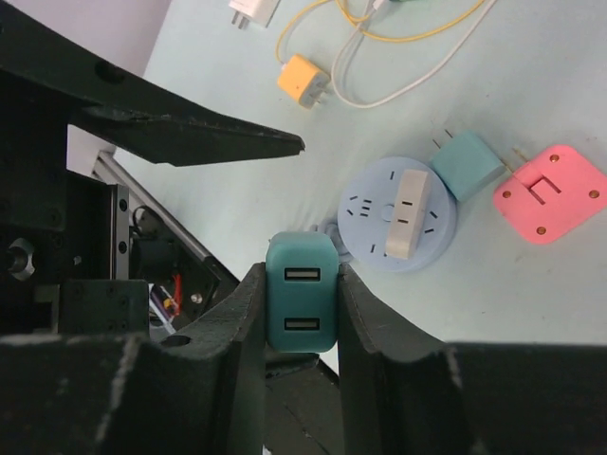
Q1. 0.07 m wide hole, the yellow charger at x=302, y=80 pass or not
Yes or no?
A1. yes

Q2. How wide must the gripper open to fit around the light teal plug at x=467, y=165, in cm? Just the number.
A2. 4.1

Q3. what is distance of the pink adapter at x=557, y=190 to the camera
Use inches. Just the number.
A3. 10.3

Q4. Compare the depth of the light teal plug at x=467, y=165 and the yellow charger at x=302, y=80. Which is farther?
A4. yellow charger

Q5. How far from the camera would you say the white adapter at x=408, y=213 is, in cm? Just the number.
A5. 25.3

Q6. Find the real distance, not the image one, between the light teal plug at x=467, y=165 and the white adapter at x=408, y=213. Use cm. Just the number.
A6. 7.7

